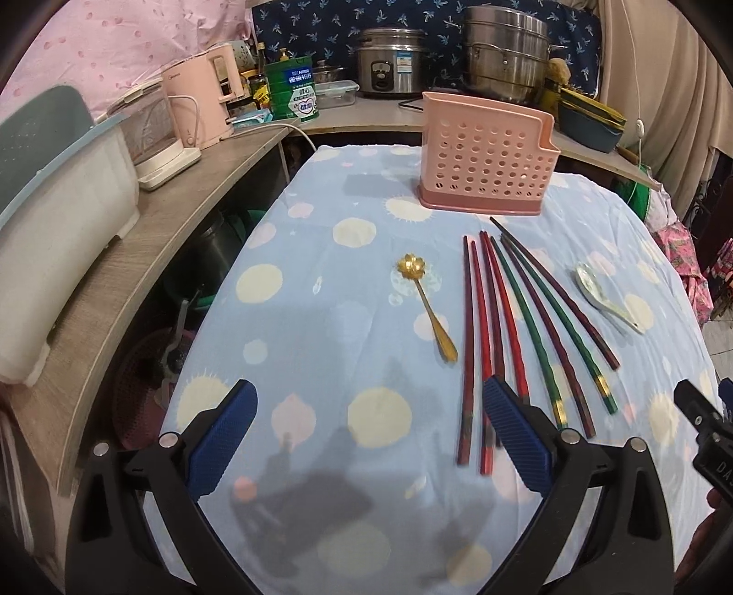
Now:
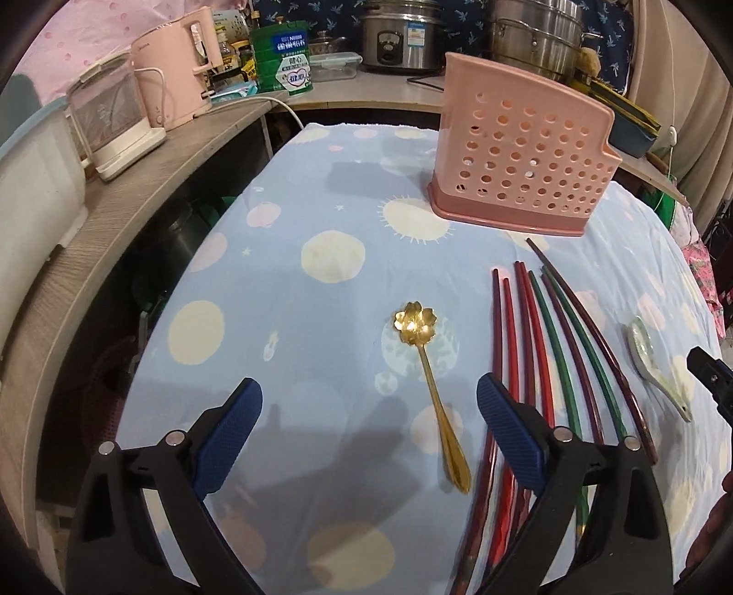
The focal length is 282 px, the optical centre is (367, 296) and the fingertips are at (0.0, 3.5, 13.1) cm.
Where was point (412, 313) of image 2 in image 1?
[408, 260]
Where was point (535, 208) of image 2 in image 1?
[494, 195]
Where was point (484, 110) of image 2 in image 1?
[448, 130]
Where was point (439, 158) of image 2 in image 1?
[422, 166]
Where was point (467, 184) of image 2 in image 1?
[443, 182]
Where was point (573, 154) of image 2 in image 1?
[516, 153]
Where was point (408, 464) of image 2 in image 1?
[413, 361]
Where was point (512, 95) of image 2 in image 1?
[466, 118]
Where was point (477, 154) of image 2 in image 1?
[447, 161]
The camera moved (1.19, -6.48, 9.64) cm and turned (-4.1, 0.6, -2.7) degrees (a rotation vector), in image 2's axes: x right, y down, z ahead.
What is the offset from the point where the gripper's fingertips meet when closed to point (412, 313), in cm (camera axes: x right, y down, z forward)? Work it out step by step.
Same point in image 1: (408, 260)
Lens distortion: small
Corrected for the turn = (408, 260) rotated by (4.1, -0.6, 2.7) degrees = (408, 241)
Shift in y = 241 - 313 = -72 px
Pixels from centre = 241 - 296 = -55 px
Depth = (focal length × move down - pixels from centre × move ahead) / shift = (282 × (-6.48) - (-55) × 9.64) / (-72) = (-1827.36 - (-530.2)) / (-72) = -1297.16 / (-72) = 18.0 cm
Right of the camera = (x - centre x) × depth / focal length = (412 - 367) × 18.0 / 282 = 2.9 cm
Down from the camera = (y - centre y) × depth / focal length = (313 - 296) × 18.0 / 282 = 1.1 cm
From the fingertips = (right, down, depth) - fingertips = (2.9, 1.1, 18.0) - (0.0, 3.5, 13.1) = (2.9, -2.4, 4.9) cm
Is that point where the fingertips would close? no
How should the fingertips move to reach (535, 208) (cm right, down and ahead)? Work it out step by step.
Same point in image 1: (494, 195)
Lens distortion: too large to triangulate
Depth ≈ 22.3 cm
Right of the camera ≈ 15.9 cm
Down from the camera ≈ -8.4 cm
From the fingertips = (right, down, depth) - fingertips = (15.9, -8.4, 22.3) - (0.0, 3.5, 13.1) = (15.9, -11.9, 9.2) cm
Is that point where the fingertips would close? no
